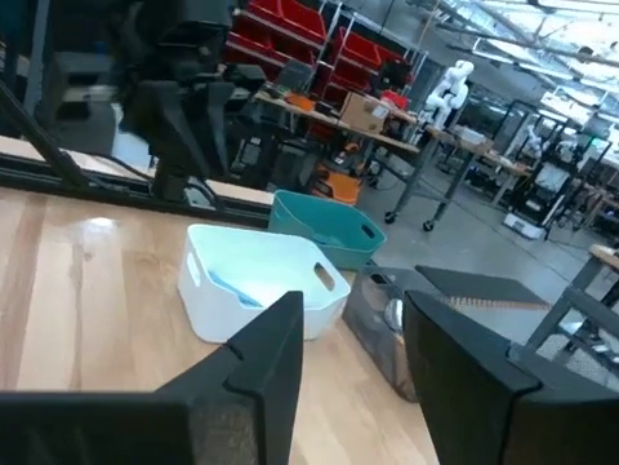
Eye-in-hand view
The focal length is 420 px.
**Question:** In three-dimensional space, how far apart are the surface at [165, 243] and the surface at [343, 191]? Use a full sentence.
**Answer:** The surface at [165, 243] and the surface at [343, 191] sit about 113.2 inches from each other.

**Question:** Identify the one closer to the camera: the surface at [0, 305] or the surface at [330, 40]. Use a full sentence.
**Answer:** Of the two, the surface at [0, 305] and the surface at [330, 40], the one nearest the camera is the surface at [0, 305].

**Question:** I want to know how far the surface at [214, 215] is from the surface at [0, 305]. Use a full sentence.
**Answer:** As the crow flies, the surface at [214, 215] to the surface at [0, 305] is 14.8 inches.

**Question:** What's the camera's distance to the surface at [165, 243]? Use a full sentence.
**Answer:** The distance between the camera and the surface at [165, 243] comes out to 24.4 inches.

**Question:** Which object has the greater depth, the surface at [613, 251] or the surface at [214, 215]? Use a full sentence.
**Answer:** Checking the surface at [613, 251] against the surface at [214, 215], the farther from the camera turns out to be the surface at [613, 251].

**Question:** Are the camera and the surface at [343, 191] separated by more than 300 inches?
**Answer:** no

